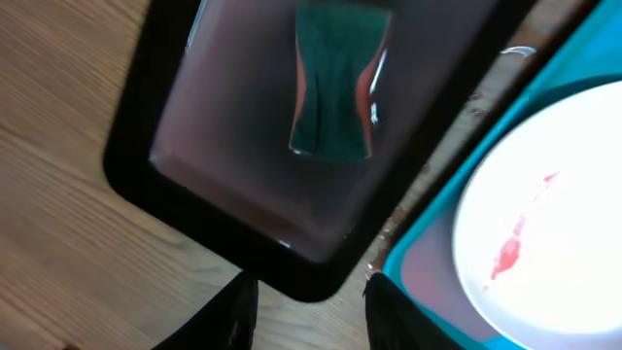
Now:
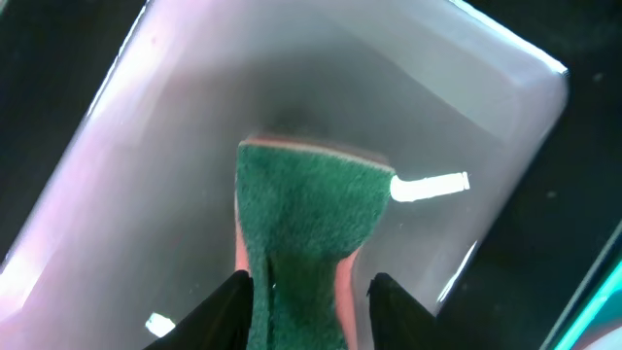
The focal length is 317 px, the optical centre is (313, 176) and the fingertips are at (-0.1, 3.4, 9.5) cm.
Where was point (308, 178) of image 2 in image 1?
[336, 19]
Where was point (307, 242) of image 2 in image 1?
[338, 56]
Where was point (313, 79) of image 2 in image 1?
out of view
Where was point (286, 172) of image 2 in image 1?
[323, 17]
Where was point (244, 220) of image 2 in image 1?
[301, 48]
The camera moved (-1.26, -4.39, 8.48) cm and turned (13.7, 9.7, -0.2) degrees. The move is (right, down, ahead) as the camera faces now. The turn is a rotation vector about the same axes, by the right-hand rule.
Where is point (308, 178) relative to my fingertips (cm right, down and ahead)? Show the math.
In image 1: (336, 19)
Lens distortion: small
Corrected for the turn = (336, 19) rotated by (-13.7, -9.7, 0.2) degrees = (283, 105)
Parallax in y = 105 - 178 = -73 px
Pixels from centre = 105 - 176 = -71 px
Depth = (focal length * move down - pixels from centre * move ahead) / parallax = (317 * (-4.39) - (-71) * 8.48) / (-73) = (-1391.63 - (-602.08)) / (-73) = -789.55 / (-73) = 10.8 cm
Right of the camera = (x - centre x) * depth / focal length = (308 - 313) * 10.8 / 317 = -0.2 cm
Down from the camera = (y - centre y) * depth / focal length = (178 - 176) * 10.8 / 317 = 0.1 cm
Offset = (right, down, depth) - fingertips = (-0.2, 0.1, 10.8) - (-0.1, 3.4, 9.5) = (-0.1, -3.3, 1.3) cm
Is that point where the fingertips would close? no
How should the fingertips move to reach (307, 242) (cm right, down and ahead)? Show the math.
In image 1: (338, 56)
Lens distortion: small
Corrected for the turn = (338, 56) rotated by (-13.7, -9.7, 0.2) degrees = (284, 137)
Parallax in y = 137 - 242 = -105 px
Pixels from centre = 137 - 176 = -39 px
Depth = (focal length * move down - pixels from centre * move ahead) / parallax = (317 * (-4.39) - (-39) * 8.48) / (-105) = (-1391.63 - (-330.72)) / (-105) = -1060.91 / (-105) = 10.1 cm
Right of the camera = (x - centre x) * depth / focal length = (307 - 313) * 10.1 / 317 = -0.2 cm
Down from the camera = (y - centre y) * depth / focal length = (242 - 176) * 10.1 / 317 = 2.1 cm
Offset = (right, down, depth) - fingertips = (-0.2, 2.1, 10.1) - (-0.1, 3.4, 9.5) = (-0.1, -1.3, 0.6) cm
Is that point where the fingertips would close? maybe
